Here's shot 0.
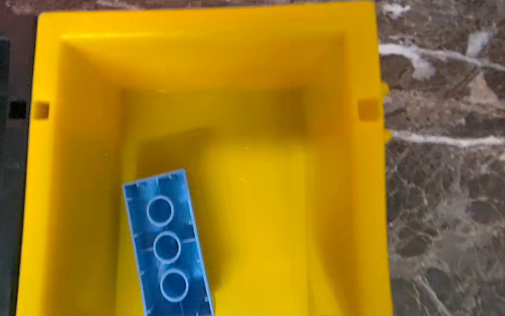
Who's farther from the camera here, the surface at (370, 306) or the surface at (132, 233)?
surface at (132, 233)

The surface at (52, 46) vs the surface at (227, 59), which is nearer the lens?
surface at (52, 46)

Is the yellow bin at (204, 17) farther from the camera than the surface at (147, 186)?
no

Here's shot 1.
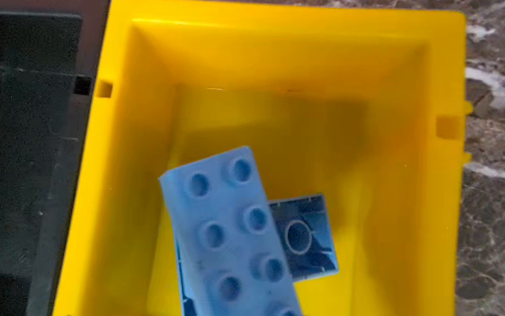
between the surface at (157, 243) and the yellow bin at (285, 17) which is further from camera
surface at (157, 243)

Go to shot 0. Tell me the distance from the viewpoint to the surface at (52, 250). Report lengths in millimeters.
122

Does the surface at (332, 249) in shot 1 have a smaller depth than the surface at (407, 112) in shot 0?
yes

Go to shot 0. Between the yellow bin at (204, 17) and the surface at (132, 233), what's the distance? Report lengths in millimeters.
98

